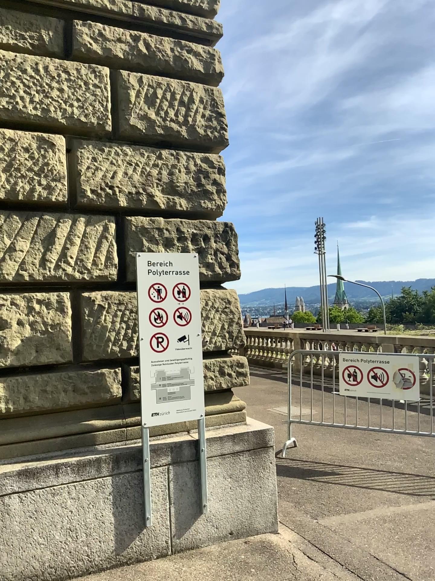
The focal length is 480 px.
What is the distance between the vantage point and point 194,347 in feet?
10.5

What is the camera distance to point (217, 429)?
3389 millimetres

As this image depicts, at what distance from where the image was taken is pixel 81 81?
321 cm

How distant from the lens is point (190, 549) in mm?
3164

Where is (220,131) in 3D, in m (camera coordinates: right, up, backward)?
(0.02, 1.13, -3.59)

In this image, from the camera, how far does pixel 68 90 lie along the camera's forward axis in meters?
3.17

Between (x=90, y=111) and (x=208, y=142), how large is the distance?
86 cm

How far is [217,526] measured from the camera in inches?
127

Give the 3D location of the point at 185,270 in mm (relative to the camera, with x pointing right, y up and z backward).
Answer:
(-204, 93, -3203)

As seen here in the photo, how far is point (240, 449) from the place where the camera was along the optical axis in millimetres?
3350

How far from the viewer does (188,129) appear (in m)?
3.50

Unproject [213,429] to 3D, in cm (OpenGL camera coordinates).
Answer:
(-3, -101, -338)

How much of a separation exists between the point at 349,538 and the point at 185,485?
120 cm

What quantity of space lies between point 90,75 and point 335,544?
11.6 ft

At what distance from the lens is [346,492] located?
13.5ft
